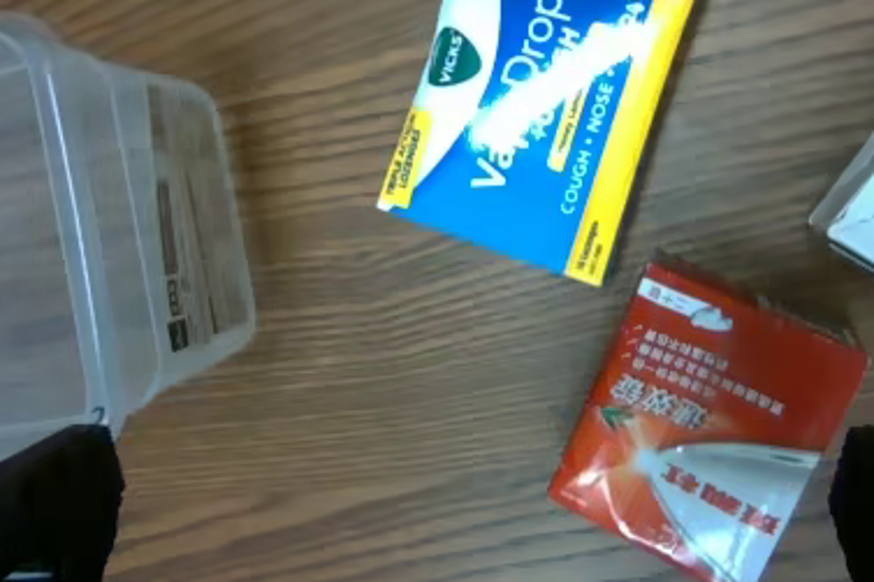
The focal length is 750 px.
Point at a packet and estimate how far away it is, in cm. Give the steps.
Pixel: (729, 381)
Endpoints: (643, 545), (764, 302)
Apparent size = √((764 − 643)² + (545 − 302)²) = 271 px
Physical size ≈ 8.7 cm
Distance from the camera = focal length × physical size ÷ apparent size = 750 × 8.7 ÷ 271 = 24.1 cm
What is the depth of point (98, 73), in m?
0.219
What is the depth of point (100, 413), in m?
0.207
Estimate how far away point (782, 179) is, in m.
0.252
